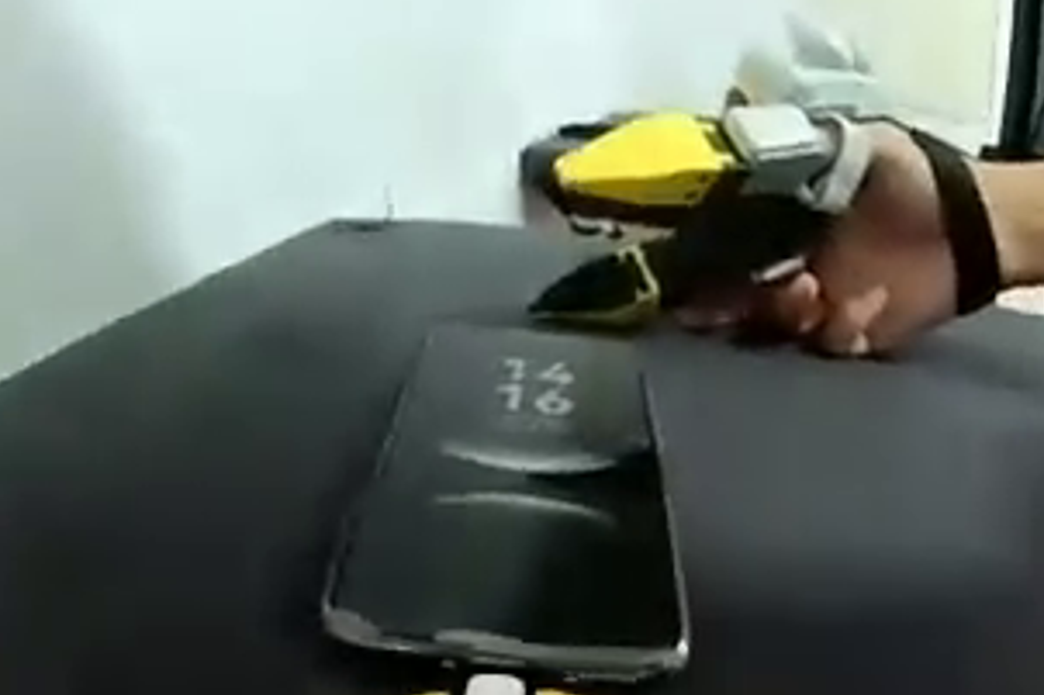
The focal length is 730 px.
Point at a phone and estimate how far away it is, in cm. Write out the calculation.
Position in the image: (516, 499)
Opposite edges: (367, 478), (668, 519)
Size in pixels = sqrt((668 - 367)^2 + (519 - 478)^2) = 304 px
Actual size ≈ 7.7 cm
Depth = focal length * actual size / size in pixels = 730 * 7.7 / 304 = 18.5 cm
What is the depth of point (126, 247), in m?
0.305
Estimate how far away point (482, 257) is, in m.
0.397
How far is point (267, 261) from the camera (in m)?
0.377
